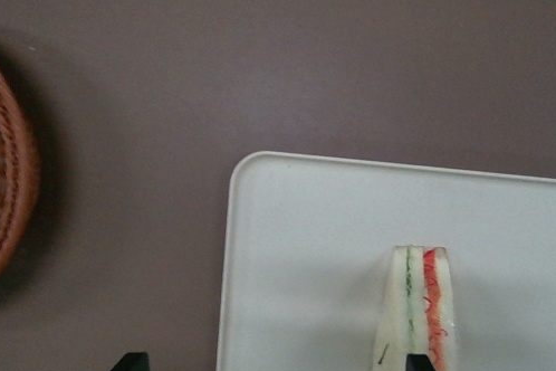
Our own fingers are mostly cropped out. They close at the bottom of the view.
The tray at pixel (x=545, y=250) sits 327 millimeters from the gripper's fingertips.
